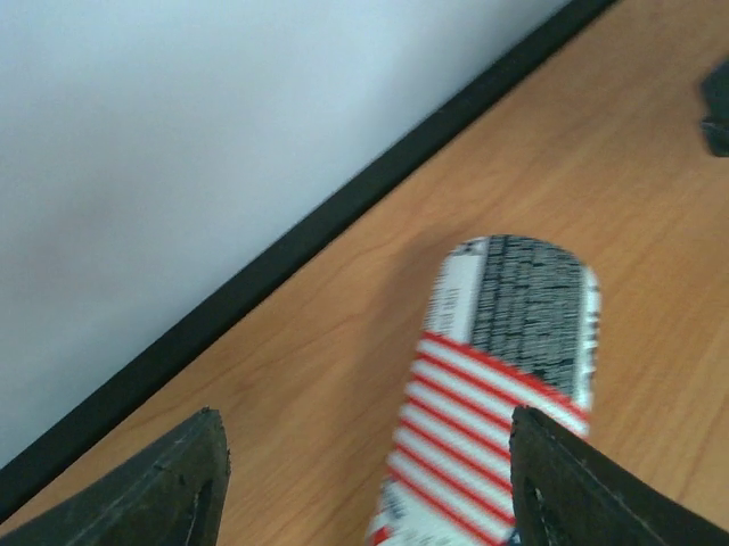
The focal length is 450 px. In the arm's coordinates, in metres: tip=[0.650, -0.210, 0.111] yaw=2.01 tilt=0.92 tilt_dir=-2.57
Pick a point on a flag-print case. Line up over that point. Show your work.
Flag-print case: pixel (507, 341)
Spot straight below the gripper: (399, 461)
Error right in the picture ≈ 0.040 m
Error up in the picture ≈ 0.038 m
Picture right, in the arm's axes = (cos(yaw), sin(yaw)) = (cos(2.01), sin(2.01)) = (-0.425, 0.905)
Picture up, in the arm's axes = (-sin(yaw), cos(yaw)) = (-0.905, -0.425)
Move = error right × picture right + error up × picture up = 0.040 × (-0.425, 0.905) + 0.038 × (-0.905, -0.425) = (-0.051, 0.020) m
Goal = tip + move = (0.650, -0.210) + (-0.051, 0.020) = (0.599, -0.190) m
Length of the move = √((-0.051)² + 0.020²) = 0.055 m
Lined up already (within 0.02 m)? 0.055 ≥ 0.02, so no
